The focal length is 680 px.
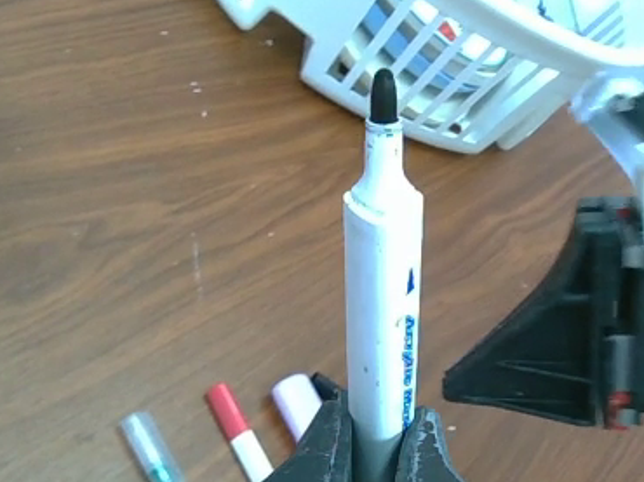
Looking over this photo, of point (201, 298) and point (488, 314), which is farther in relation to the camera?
point (488, 314)

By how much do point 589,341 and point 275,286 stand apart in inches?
8.05

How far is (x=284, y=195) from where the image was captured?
479mm

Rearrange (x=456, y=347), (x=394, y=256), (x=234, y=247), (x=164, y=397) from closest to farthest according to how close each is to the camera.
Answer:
(x=394, y=256)
(x=164, y=397)
(x=234, y=247)
(x=456, y=347)

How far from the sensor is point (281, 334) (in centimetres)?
41.8

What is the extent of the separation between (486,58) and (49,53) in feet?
0.93

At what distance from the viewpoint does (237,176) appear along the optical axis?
0.47m

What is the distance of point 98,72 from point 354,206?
15.70 inches

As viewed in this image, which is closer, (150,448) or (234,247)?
(150,448)

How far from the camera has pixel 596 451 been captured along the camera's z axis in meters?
0.49

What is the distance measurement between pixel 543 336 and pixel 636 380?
47mm

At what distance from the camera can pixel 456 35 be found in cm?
47.8

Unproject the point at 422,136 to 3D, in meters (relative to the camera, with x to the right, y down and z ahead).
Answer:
(0.083, -0.085, 0.560)

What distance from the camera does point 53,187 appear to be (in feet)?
1.32

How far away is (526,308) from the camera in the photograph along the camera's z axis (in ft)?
1.04

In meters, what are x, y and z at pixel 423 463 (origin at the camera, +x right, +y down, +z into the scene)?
(0.015, 0.034, 0.100)

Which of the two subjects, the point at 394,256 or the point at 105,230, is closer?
the point at 394,256

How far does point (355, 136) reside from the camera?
0.55 meters

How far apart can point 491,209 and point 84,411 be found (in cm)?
37.2

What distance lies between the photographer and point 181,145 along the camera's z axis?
18.16 inches

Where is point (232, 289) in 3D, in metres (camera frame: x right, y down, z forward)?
(-0.053, 0.030, 0.420)

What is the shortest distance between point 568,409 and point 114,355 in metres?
0.23

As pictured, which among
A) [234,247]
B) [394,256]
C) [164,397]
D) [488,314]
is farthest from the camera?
[488,314]
